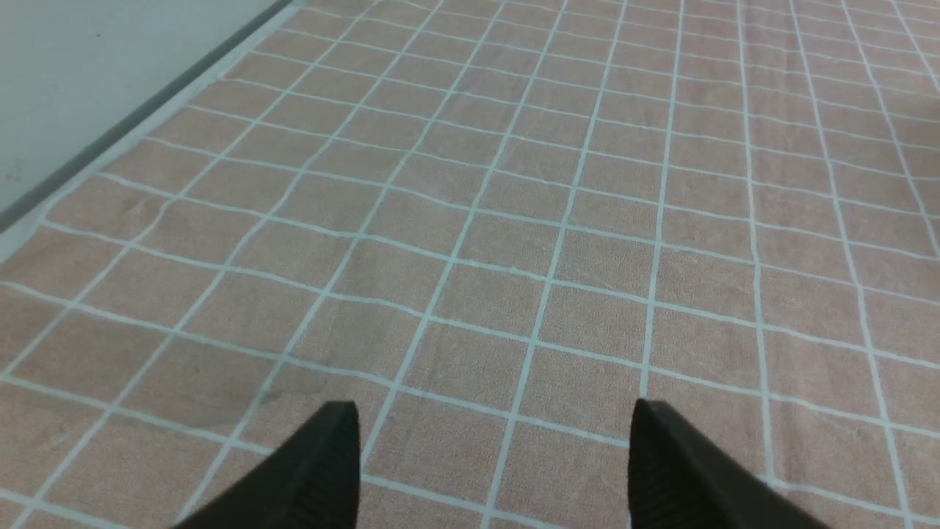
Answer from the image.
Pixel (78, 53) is 3.3cm above the work surface.
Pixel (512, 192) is 0.0cm above the work surface.
